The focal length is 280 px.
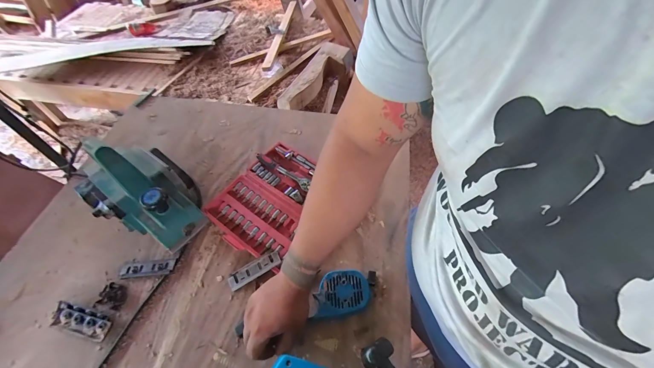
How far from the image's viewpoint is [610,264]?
0.531 feet

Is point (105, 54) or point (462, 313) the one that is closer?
point (462, 313)

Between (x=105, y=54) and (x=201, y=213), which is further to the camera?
(x=105, y=54)

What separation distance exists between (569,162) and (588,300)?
0.090 metres

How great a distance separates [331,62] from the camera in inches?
61.19

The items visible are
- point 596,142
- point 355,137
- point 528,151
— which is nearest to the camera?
point 596,142

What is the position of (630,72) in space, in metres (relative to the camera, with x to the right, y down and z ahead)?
(0.145, -0.053, 0.136)

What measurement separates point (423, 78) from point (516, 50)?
104mm

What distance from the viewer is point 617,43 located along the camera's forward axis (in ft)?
0.451

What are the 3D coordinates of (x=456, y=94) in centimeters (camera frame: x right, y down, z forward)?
(9.6, -6.6, 21.0)

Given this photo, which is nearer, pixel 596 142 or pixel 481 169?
pixel 596 142

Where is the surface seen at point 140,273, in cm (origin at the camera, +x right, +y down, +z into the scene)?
(-37.9, 18.1, 58.0)

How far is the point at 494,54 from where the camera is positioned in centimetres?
17.5

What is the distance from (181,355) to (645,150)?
0.629m

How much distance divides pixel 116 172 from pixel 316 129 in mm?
485

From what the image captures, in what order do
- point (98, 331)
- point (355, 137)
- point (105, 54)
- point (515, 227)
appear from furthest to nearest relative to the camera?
point (105, 54) → point (98, 331) → point (355, 137) → point (515, 227)

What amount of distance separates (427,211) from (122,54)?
7.519ft

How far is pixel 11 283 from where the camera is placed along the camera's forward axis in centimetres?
58.3

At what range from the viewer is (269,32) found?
7.400 feet

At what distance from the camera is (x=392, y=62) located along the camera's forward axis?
26.5cm

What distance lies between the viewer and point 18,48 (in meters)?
1.824

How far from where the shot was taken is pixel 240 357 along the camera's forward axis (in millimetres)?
491

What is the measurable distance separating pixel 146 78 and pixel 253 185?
5.211 ft
